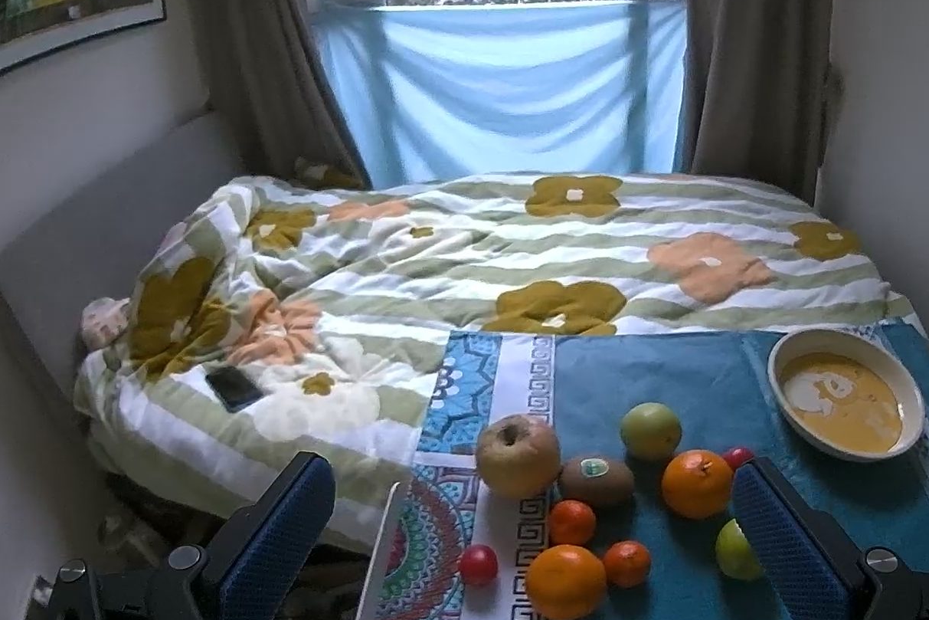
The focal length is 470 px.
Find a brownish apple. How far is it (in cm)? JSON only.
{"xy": [518, 454], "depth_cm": 35.8}
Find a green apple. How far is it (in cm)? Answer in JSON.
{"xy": [650, 430], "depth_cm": 39.4}
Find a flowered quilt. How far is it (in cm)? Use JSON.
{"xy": [539, 261], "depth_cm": 106.6}
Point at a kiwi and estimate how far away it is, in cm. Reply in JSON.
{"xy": [596, 480], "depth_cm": 36.4}
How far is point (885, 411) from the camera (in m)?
0.421
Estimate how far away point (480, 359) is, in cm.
53.6
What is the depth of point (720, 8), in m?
1.163
